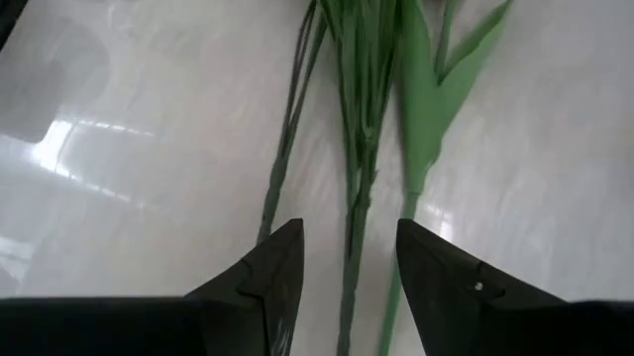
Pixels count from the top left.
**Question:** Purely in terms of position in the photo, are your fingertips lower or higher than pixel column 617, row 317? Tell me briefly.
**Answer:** The fingertips are higher in the photo.

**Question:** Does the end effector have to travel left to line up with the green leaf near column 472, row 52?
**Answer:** No

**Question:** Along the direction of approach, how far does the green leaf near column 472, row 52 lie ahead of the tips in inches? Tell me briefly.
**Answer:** 3.2 in or so.

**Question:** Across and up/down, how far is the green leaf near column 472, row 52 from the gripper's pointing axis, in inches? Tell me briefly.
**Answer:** You'd move 2.6 in to the right and 2.3 in up.

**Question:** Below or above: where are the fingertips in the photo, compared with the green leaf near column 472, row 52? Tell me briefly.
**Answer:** In the photo, the fingertips are below the green leaf near column 472, row 52.

